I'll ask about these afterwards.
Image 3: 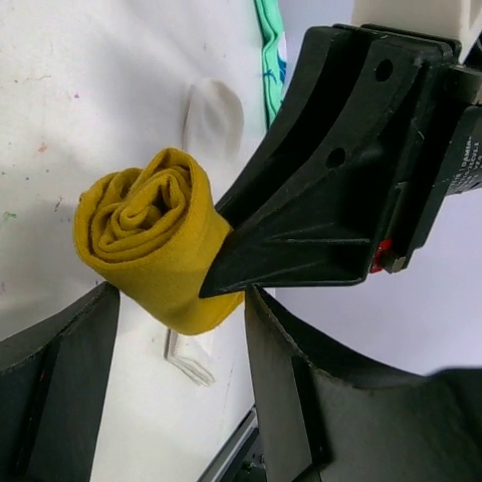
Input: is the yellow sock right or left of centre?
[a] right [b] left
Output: [b]
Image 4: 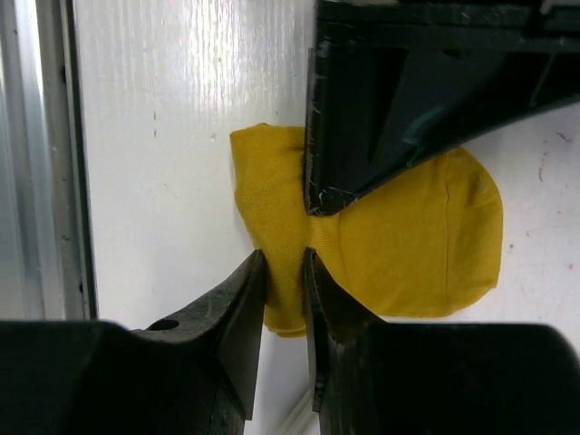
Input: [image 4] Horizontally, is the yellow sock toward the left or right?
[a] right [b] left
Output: [a]
